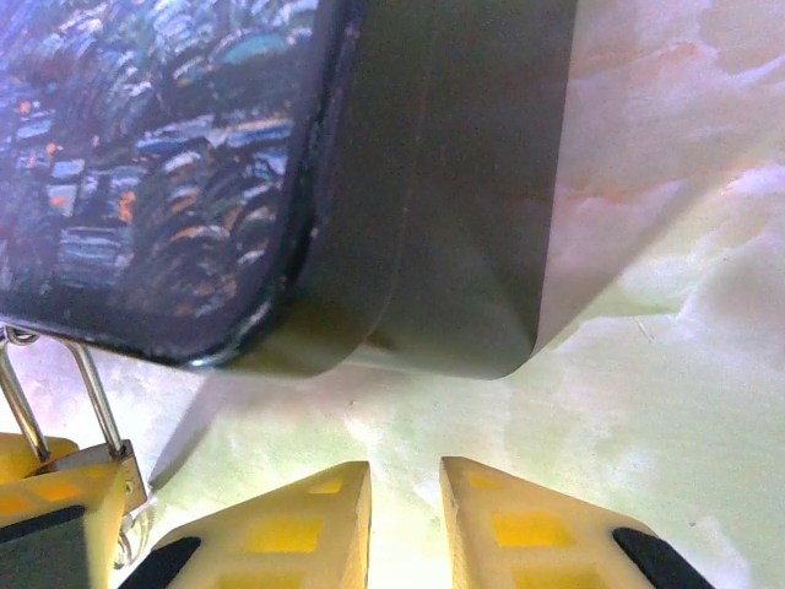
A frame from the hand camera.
- Camera view: the padlock near (131, 476) left or right of the gripper?
A. right B. left
- B
- What's the forward offset of the padlock near (131, 476) from the fingertips along the tool axis?
A. 5 centimetres B. 2 centimetres C. 3 centimetres D. 1 centimetre
- A
